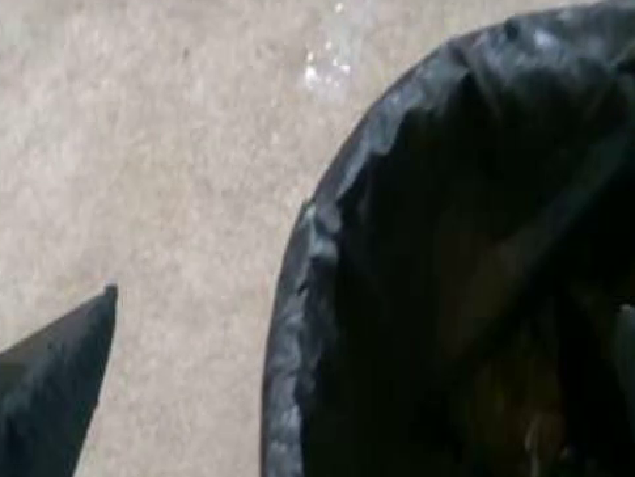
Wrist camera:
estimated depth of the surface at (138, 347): 48 cm.
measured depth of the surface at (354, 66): 63 cm.
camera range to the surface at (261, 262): 52 cm.
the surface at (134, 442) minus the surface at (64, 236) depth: -8 cm.
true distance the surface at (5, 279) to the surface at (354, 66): 34 cm.
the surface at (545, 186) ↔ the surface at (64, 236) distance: 40 cm.
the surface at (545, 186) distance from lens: 26 cm.
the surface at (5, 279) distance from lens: 50 cm.
